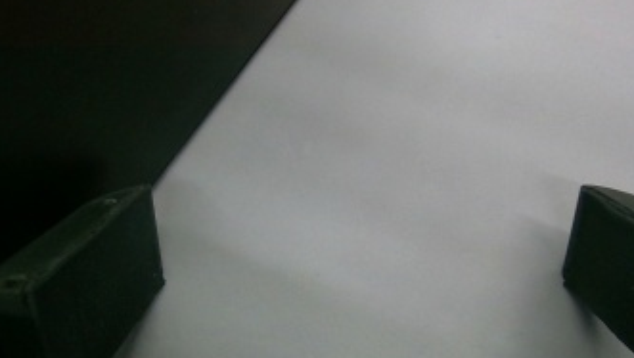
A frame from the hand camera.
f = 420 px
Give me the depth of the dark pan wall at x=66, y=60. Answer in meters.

0.086

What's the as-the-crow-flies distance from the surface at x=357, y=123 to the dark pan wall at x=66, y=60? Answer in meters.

0.081

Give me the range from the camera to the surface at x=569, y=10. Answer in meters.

0.151

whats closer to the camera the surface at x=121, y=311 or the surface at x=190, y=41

surface at x=121, y=311

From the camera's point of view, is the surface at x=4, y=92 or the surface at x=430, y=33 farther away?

surface at x=430, y=33

